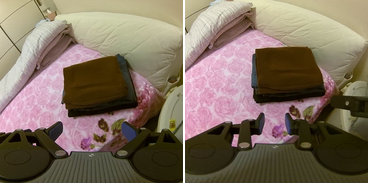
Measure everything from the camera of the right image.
Operator: Compare the depth of the point at (196, 129) and the folded beige sheet at (232, 32). Which is farther?
Robot: folded beige sheet at (232, 32)
Operator: quick q: the pink rose blanket at (207, 87) under 100 cm from the cam?
Robot: yes
Operator: How far away from the viewer does the point at (333, 11) sit in centimeters? No need to be exact. Number only.
Robot: 42
Operator: Report the depth value at the big cream quilted pillow at (312, 32). In centimeters, please. No need to be exact. Number only.
Robot: 50
Operator: From the camera, how far is the point at (261, 167) in centimeters? No need to be exact. Number only.
Robot: 4
